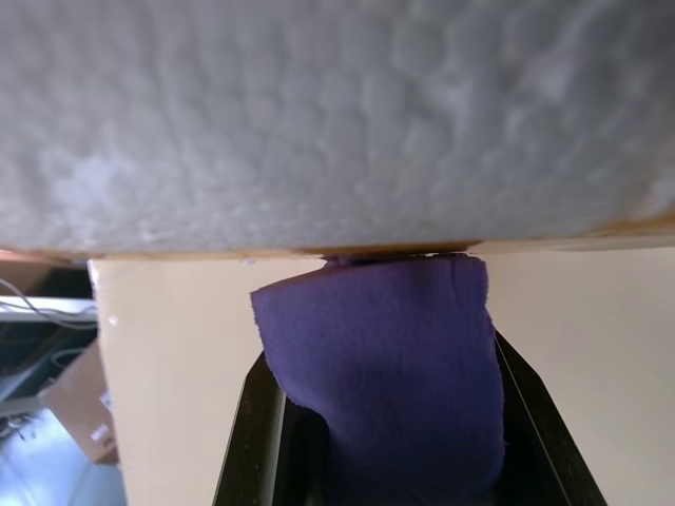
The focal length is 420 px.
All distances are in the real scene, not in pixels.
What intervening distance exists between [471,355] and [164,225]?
0.155ft

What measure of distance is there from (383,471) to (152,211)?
50 mm

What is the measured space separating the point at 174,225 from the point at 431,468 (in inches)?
2.00

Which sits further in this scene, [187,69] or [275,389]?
[275,389]

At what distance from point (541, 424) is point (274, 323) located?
0.140 ft

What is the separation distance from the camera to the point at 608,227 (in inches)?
2.17

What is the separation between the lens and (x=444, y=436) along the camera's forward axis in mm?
60

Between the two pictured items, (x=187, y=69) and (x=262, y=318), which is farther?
(x=262, y=318)

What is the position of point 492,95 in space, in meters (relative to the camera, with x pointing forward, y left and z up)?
(0.042, -0.016, 0.016)

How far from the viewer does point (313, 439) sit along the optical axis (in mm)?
62

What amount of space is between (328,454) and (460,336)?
2.7 cm

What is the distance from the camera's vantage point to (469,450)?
0.197 feet

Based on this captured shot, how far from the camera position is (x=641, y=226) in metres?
0.055

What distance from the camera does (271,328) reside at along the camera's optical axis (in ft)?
0.204

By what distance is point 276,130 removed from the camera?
1.79 inches

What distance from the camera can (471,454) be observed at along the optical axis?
60mm

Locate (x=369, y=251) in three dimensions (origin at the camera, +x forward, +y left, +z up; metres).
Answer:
(0.059, -0.004, 0.000)

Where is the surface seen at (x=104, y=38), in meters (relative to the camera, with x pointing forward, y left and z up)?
(0.041, 0.023, 0.021)

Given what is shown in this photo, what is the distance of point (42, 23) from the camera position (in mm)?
40

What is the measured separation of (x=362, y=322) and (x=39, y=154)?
0.149 ft
